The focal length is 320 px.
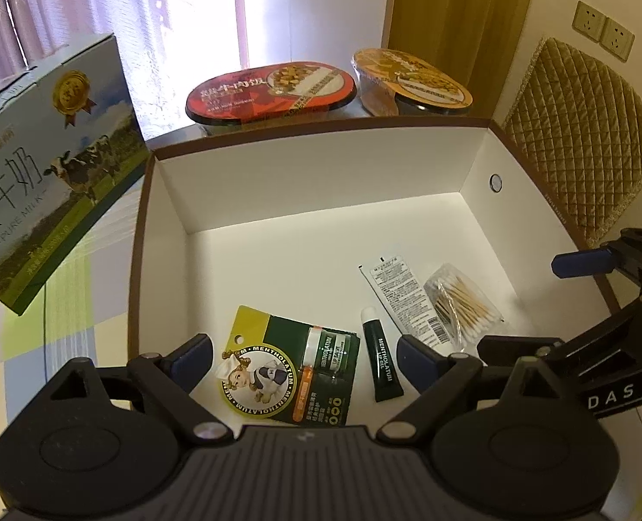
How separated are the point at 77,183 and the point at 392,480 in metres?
0.383

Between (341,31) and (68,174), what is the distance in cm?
60.9

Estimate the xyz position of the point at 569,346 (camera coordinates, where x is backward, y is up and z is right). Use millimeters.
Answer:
(-104, -37, 107)

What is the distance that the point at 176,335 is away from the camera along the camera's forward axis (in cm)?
22.3

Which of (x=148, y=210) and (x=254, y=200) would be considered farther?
(x=254, y=200)

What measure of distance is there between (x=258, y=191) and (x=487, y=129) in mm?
253

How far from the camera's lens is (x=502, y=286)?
1.019 feet

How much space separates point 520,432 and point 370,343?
0.216 metres

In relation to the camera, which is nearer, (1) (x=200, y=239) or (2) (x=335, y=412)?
(2) (x=335, y=412)

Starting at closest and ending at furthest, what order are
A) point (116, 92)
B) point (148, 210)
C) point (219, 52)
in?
point (148, 210) < point (116, 92) < point (219, 52)

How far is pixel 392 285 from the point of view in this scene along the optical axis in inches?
11.96

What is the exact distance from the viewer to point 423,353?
11.6 cm

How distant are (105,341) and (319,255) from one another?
0.757ft

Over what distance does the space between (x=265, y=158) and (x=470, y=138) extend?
21.6 centimetres

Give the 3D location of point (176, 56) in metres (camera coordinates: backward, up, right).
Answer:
(-0.938, 0.766, -0.530)

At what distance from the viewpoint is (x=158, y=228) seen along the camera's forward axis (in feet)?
0.746

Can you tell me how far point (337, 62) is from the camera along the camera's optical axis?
2.139 ft

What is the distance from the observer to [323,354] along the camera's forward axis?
0.264 meters

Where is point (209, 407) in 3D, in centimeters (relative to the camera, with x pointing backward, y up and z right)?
(-23.1, -12.0, -8.9)

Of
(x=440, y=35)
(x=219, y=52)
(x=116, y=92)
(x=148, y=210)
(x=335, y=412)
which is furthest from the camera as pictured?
(x=219, y=52)

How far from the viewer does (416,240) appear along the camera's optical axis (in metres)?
0.336

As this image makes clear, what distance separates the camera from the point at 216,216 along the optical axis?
0.315m

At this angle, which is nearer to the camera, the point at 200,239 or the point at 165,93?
the point at 200,239
